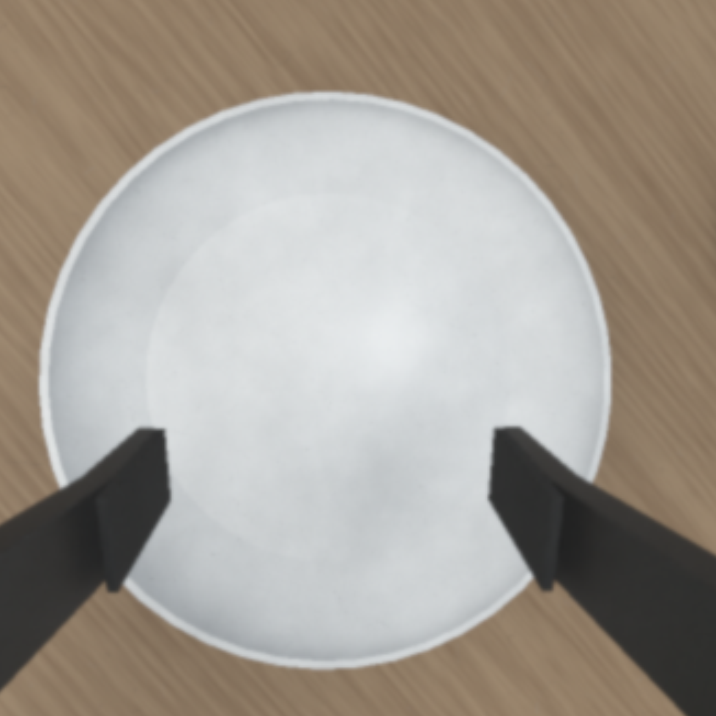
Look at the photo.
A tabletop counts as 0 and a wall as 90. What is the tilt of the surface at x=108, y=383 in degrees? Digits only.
29

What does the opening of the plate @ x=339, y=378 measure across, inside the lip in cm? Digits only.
21.3

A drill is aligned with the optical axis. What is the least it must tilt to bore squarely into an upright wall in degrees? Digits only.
80

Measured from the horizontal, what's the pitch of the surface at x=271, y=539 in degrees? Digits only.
1

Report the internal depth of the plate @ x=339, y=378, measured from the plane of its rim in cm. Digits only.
2.3

